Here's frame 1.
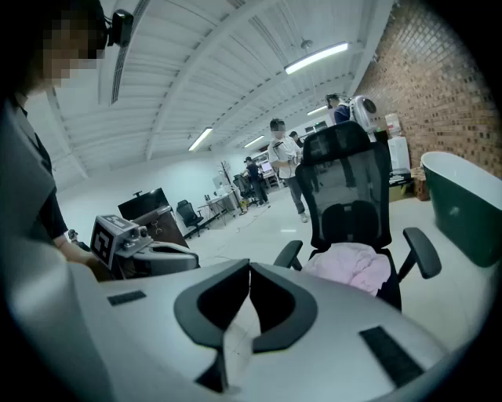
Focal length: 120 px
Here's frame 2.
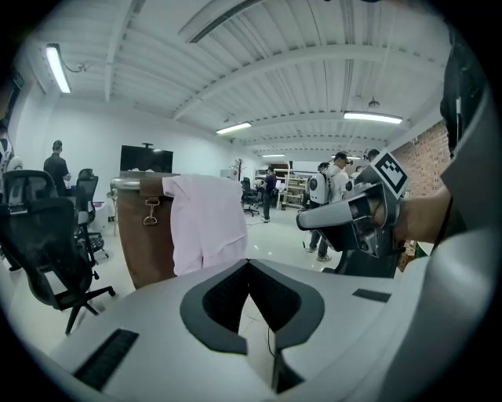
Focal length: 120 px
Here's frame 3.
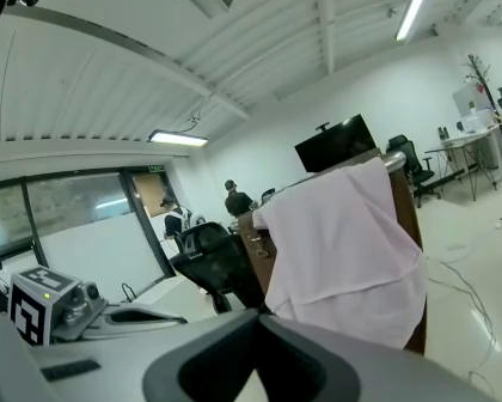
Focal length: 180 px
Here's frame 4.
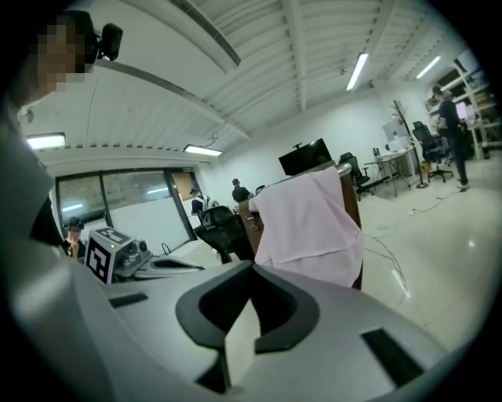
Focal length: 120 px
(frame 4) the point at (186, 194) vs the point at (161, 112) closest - The point at (161, 112)
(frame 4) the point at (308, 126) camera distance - 2.84 metres
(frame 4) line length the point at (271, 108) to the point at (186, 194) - 3.29 metres
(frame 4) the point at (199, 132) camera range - 2.51 metres
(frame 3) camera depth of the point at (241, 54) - 2.06 metres
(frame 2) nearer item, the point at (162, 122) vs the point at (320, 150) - The point at (162, 122)
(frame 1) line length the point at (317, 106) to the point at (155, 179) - 6.98 metres
